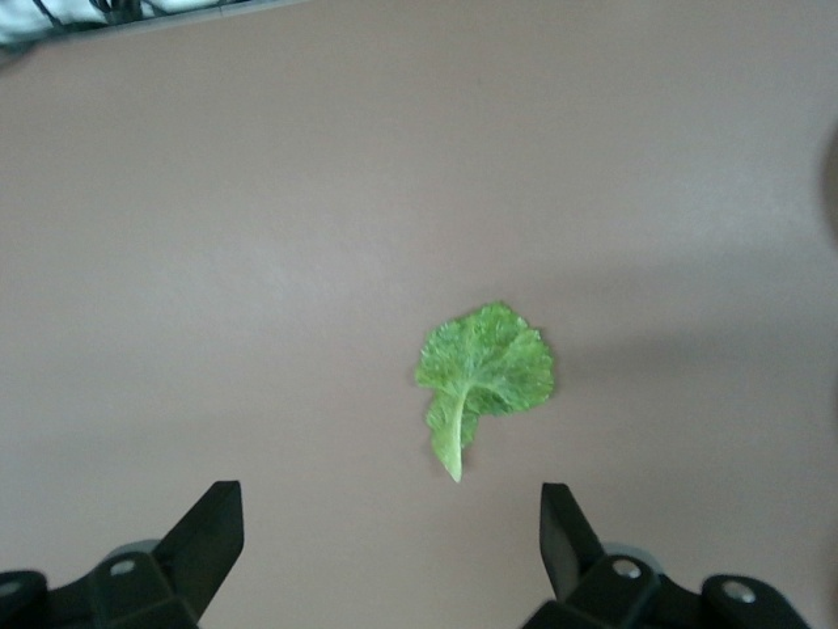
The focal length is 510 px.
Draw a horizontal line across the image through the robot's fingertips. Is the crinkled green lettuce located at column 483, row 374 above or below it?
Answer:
In the image, the crinkled green lettuce located at column 483, row 374 is above the robot's fingertips.
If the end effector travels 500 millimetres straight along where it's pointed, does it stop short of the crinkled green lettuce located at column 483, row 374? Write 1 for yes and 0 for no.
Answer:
0
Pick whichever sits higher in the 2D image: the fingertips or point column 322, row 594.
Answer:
The fingertips are higher in the 2D image.
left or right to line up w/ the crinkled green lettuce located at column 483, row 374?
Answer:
Hmm, right.
